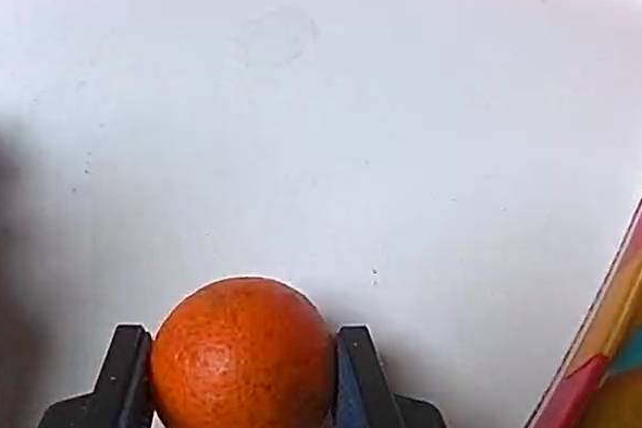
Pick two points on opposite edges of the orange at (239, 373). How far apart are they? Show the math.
Real size ≈ 3.0 cm
Endpoints: (150, 373), (333, 373)
Size in pixels = 333 - 150 = 183 px
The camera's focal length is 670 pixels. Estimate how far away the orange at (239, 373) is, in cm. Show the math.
Distance from the camera = focal length * real size / size in pixels = 670 * 3.0 / 183 = 11.0 cm
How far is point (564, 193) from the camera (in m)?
0.144
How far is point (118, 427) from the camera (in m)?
0.088
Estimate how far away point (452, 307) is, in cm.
13.5
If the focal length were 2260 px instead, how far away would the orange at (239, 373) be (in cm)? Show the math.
Distance from the camera = focal length * real size / size in pixels = 2260 * 3.0 / 183 = 37.0 cm
